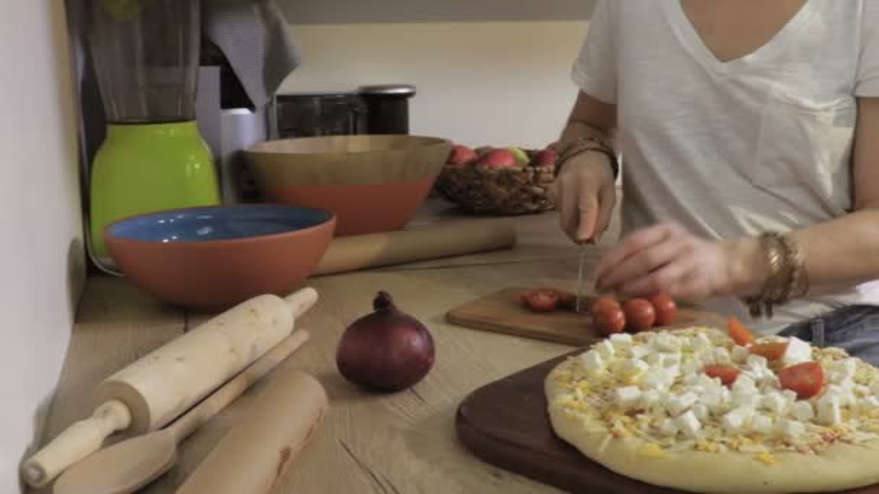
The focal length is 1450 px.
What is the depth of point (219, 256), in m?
1.420
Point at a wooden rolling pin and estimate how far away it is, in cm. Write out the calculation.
Position in the image: (172, 380)
Opposite edges: (22, 475), (314, 291)
Span in pixels = sqrt((314 - 22)^2 + (475 - 291)^2) = 345 px
Actual span: about 27.9 cm
Depth = focal length * actual span / span in pixels = 1450 * 27.9 / 345 = 117.3 cm
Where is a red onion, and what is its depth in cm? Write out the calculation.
Position in the image: (385, 348)
Opposite edges: (336, 354), (432, 343)
Span in pixels = sqrt((432 - 336)^2 + (354 - 343)^2) = 97 px
Actual span: about 8.3 cm
Depth = focal length * actual span / span in pixels = 1450 * 8.3 / 97 = 124.1 cm
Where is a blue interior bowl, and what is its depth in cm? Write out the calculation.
Position in the image: (217, 223)
Opposite edges: (107, 231), (330, 217)
Span in pixels = sqrt((330 - 107)^2 + (231 - 217)^2) = 223 px
Actual span: about 24.6 cm
Depth = focal length * actual span / span in pixels = 1450 * 24.6 / 223 = 160.0 cm
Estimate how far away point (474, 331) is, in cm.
141.9
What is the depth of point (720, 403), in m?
1.122
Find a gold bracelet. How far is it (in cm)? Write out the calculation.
Position in the image: (779, 275)
Opposite edges: (768, 317), (790, 236)
Span in pixels = sqrt((790 - 768)^2 + (317 - 236)^2) = 84 px
Actual span: about 8.1 cm
Depth = focal length * actual span / span in pixels = 1450 * 8.1 / 84 = 139.8 cm
